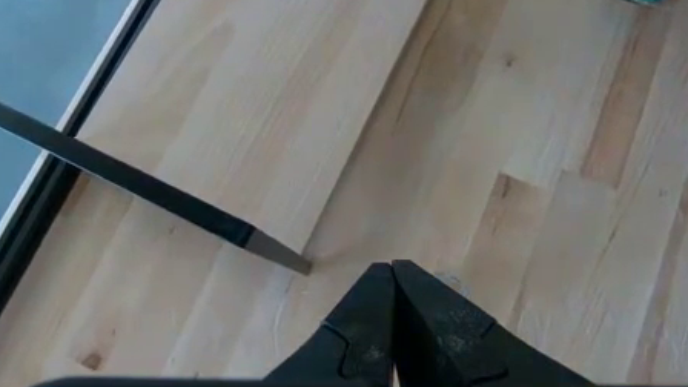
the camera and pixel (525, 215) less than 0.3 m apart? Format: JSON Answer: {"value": false}
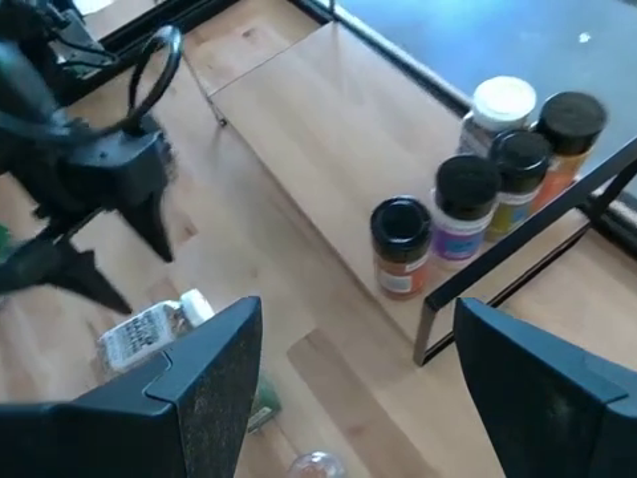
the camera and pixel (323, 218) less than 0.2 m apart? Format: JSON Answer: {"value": false}
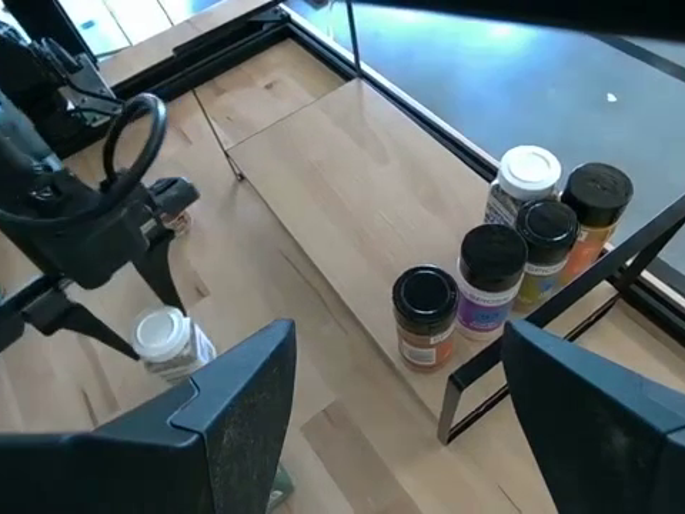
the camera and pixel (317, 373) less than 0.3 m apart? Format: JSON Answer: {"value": false}
